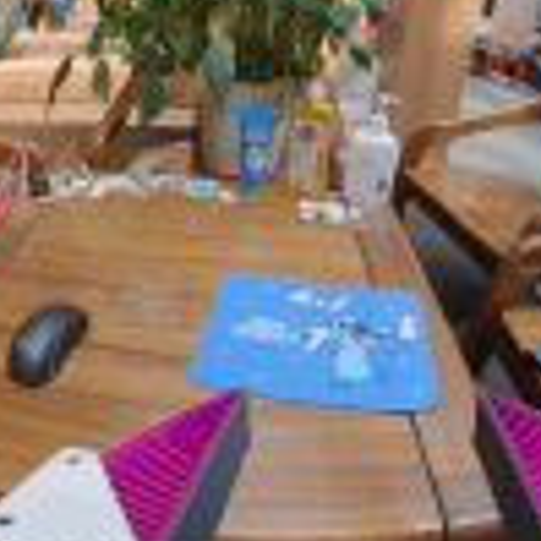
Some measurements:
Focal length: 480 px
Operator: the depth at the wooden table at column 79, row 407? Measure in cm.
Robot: 42.4
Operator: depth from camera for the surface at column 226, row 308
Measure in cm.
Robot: 57.0
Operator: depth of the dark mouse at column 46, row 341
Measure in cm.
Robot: 45.0
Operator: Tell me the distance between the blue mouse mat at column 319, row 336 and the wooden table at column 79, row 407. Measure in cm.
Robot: 27.6
